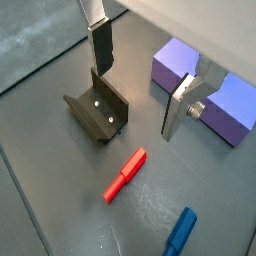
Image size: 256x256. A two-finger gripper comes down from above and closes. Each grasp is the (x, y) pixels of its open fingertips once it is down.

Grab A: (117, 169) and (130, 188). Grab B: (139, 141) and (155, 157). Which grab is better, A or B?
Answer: A

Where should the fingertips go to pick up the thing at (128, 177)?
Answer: [[117, 166], [133, 187]]

